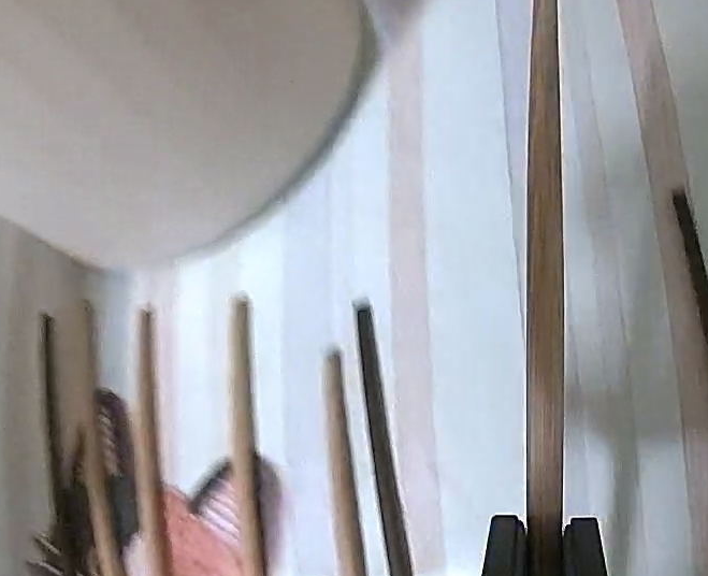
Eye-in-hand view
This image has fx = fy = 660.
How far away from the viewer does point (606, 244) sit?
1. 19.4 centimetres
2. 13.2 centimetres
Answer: 1
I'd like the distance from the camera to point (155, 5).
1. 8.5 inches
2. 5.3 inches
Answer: 2
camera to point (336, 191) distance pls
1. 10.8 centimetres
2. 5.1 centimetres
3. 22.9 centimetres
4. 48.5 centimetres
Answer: 3
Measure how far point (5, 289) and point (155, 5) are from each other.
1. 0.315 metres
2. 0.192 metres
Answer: 2
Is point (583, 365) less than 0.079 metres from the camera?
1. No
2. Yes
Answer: 1
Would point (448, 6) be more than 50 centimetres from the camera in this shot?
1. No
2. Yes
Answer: 1
